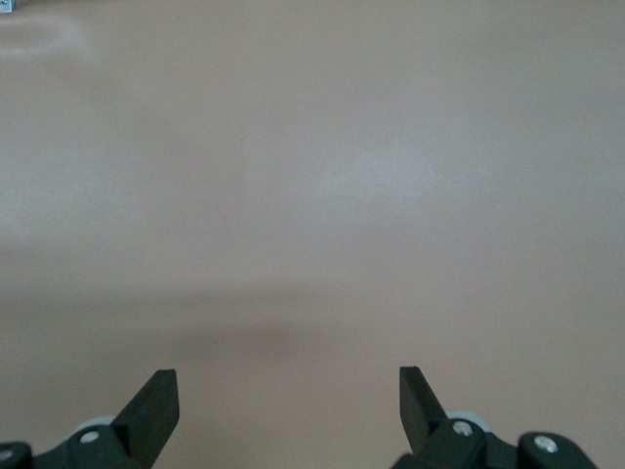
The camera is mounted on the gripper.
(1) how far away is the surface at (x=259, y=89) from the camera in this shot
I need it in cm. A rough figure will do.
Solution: 66 cm
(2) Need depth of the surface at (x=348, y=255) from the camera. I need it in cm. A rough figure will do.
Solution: 67 cm
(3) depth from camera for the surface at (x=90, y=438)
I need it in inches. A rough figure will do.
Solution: 4 in
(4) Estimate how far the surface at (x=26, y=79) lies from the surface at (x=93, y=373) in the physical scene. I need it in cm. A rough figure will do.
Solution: 55 cm
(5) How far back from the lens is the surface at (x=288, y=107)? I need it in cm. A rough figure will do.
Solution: 66 cm
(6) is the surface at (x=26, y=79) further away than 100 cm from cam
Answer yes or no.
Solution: No
